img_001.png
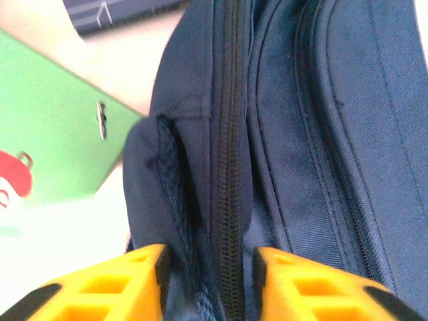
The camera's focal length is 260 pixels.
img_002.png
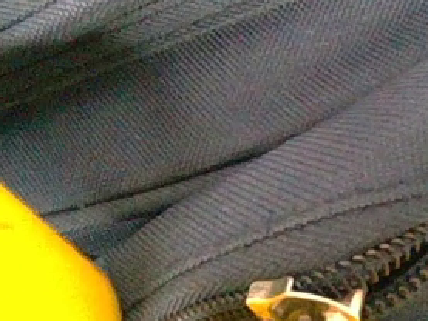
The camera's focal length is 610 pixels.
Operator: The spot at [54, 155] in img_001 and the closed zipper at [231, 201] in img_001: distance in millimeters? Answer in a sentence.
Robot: A straight line from the spot at [54, 155] in img_001 to the closed zipper at [231, 201] in img_001 would be 86 millimeters long.
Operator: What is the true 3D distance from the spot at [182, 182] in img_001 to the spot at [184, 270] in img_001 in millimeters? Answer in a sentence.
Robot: distance from the spot at [182, 182] in img_001 to the spot at [184, 270] in img_001 is roughly 33 millimeters
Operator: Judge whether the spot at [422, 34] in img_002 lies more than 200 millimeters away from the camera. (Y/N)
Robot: N
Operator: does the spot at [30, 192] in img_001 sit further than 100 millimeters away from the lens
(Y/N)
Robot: Y
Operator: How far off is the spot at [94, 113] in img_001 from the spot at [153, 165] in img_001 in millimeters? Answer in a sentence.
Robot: The distance separating the spot at [153, 165] in img_001 and the spot at [94, 113] in img_001 is roughly 44 millimeters.
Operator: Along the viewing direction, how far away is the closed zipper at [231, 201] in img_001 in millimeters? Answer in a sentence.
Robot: Seen from the camera, the closed zipper at [231, 201] in img_001 lies at a depth of 88 millimeters.
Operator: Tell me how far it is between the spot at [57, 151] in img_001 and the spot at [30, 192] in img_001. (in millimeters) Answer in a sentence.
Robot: distance from the spot at [57, 151] in img_001 to the spot at [30, 192] in img_001 is roughly 24 millimeters
